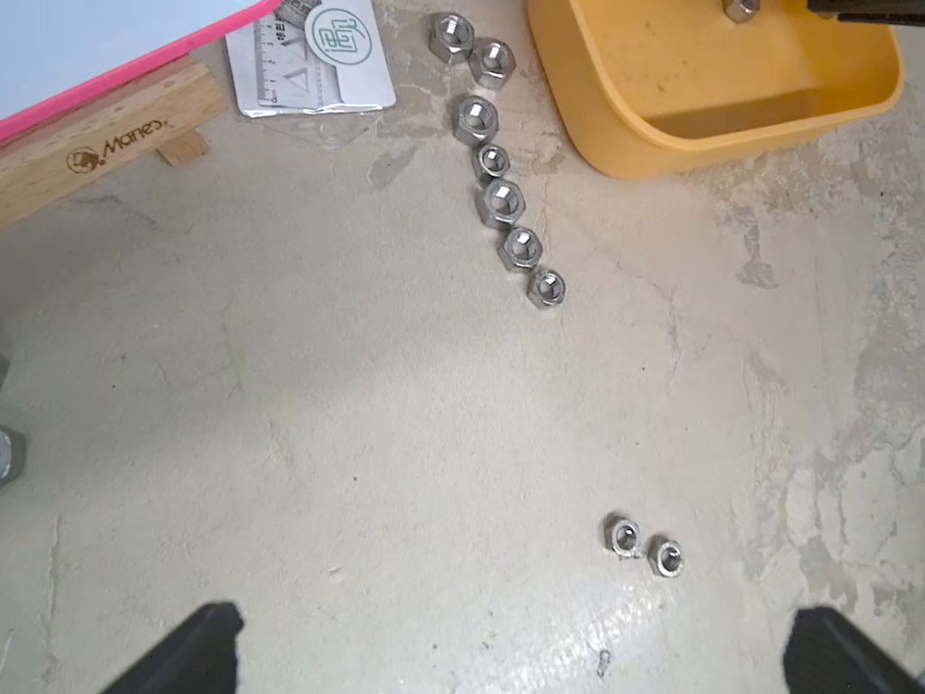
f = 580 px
- How far must I push the gripper forward so the fingertips line up with the shallow yellow-orange plastic tray seen at (682, 90)? Measure in metres. Leave out the unit.
= 0.343
- How far must I push the gripper forward so the fingertips line up with the wooden stand seen at (38, 157)? Measure in metres. Leave out the unit.
= 0.134
- Move the end effector until it points at the shallow yellow-orange plastic tray seen at (682, 90) — how far in each direction, sideways and vertical? Measure in metres.
= right: 0.104, up: 0.037
- Could you tell me how far to the left or right the wooden stand seen at (38, 157) is from the fingers? Measure in metres.
= left: 0.166
